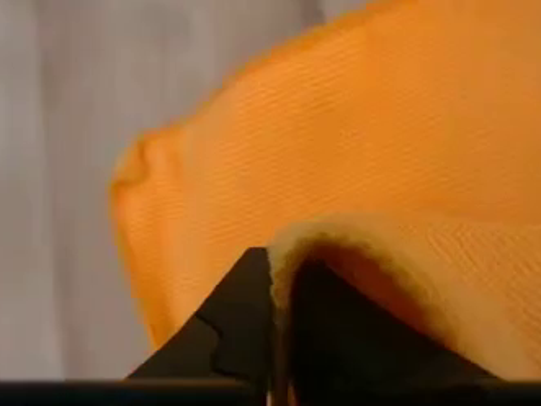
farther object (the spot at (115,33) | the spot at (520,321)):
spot at (115,33)
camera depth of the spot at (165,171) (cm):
18
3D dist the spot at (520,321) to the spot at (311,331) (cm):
6
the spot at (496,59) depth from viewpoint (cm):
14
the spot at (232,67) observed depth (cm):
19
